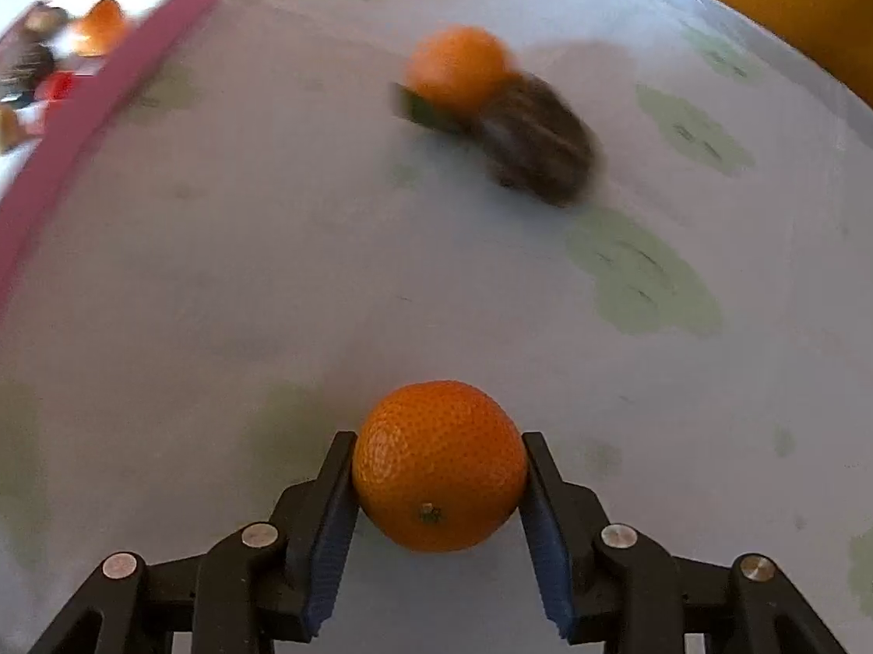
> Planning a pinch grasp on the orange at pixel x=437, y=456: how wide is it?
38mm
